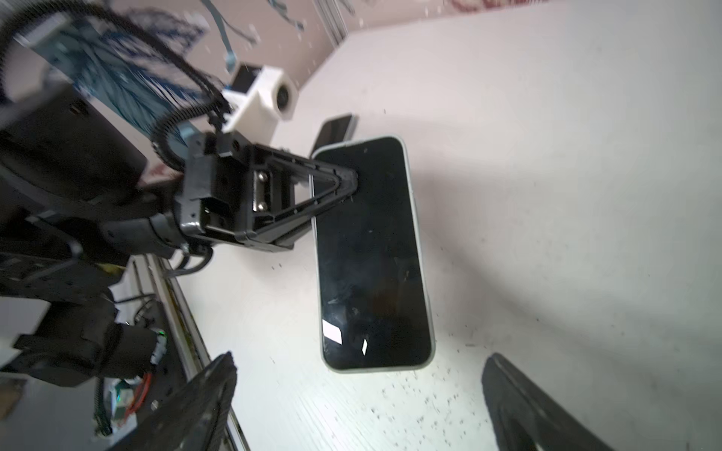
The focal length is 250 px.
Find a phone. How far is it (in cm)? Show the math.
Pixel: (377, 331)
Edge pixels: (317, 259), (420, 251)
Apparent size = √((420 − 317)² + (259 − 251)²) = 103 px
Physical size ≈ 7.1 cm
Distance = focal length × physical size ÷ apparent size = 250 × 7.1 ÷ 103 = 17.2 cm
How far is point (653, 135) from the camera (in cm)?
23.8
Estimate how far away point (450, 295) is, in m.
0.246
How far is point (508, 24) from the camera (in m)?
0.419
